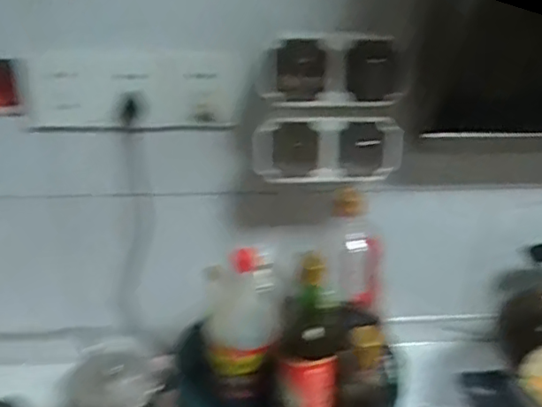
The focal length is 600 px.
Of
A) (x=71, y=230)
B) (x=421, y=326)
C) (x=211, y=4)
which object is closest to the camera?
(x=211, y=4)

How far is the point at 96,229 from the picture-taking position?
2.674 feet

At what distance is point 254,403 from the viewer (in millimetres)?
735

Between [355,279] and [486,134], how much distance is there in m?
0.243

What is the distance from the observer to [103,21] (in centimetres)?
70.5

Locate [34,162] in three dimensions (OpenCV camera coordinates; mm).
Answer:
(-309, -54, 804)

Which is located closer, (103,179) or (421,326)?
(103,179)

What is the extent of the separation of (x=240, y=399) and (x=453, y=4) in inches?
20.37

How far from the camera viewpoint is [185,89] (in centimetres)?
74.1

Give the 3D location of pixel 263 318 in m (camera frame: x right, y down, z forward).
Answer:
(-0.008, 0.141, 0.732)

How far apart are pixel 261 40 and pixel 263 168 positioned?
151mm

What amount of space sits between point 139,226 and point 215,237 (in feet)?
0.331

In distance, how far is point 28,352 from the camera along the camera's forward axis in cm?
86.0

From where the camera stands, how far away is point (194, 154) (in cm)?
75.5

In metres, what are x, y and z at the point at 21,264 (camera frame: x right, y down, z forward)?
(-0.344, 0.084, 0.848)

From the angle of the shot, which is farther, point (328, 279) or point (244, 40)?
point (328, 279)

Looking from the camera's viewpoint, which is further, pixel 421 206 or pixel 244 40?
pixel 421 206

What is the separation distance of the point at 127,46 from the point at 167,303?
13.82 inches

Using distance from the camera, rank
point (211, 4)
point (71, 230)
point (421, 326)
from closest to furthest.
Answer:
1. point (211, 4)
2. point (71, 230)
3. point (421, 326)

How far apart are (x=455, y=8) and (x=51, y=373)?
68.8 cm

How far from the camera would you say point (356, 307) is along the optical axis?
771 millimetres

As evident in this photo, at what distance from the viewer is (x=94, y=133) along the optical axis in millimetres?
768

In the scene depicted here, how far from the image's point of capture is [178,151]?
0.761 meters
